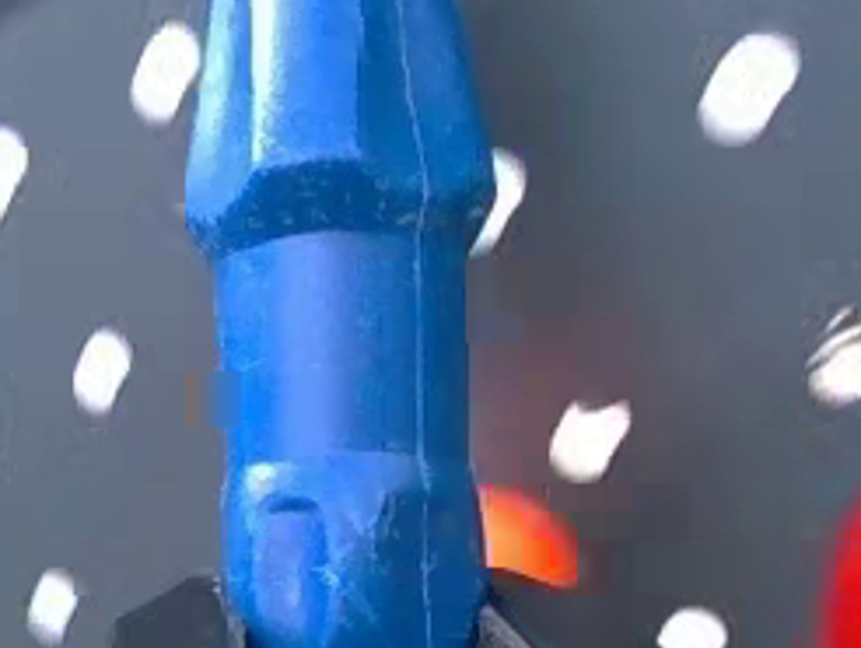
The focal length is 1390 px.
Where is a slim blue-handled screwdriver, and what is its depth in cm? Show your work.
Pixel: (344, 523)
Edge pixels: (225, 562), (481, 562)
Span in pixels = 481 - 225 = 256 px
True span ≈ 1.7 cm
Distance = focal length × true span / span in pixels = 1390 × 1.7 / 256 = 9.2 cm
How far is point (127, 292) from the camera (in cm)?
15.2
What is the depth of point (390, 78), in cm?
9.2
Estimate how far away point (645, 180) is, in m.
0.123
